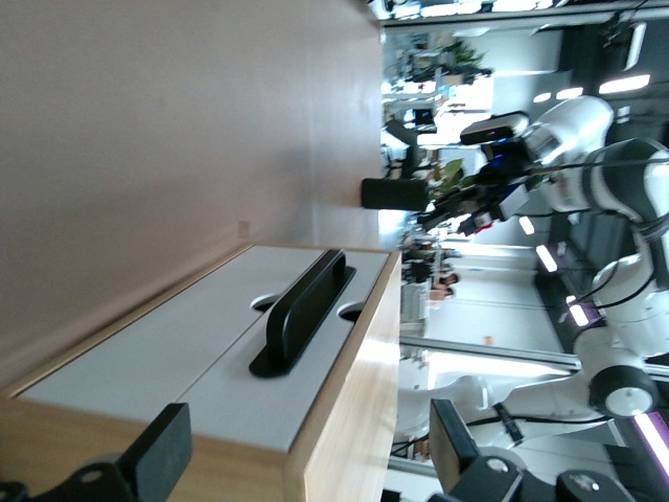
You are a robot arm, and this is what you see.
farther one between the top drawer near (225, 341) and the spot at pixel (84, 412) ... top drawer near (225, 341)
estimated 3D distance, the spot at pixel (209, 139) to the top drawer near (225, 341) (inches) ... 9.7
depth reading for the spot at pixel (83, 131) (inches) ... 11.6
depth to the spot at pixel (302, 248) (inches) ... 20.5
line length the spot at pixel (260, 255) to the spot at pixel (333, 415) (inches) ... 11.5
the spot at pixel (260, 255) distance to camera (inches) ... 19.5
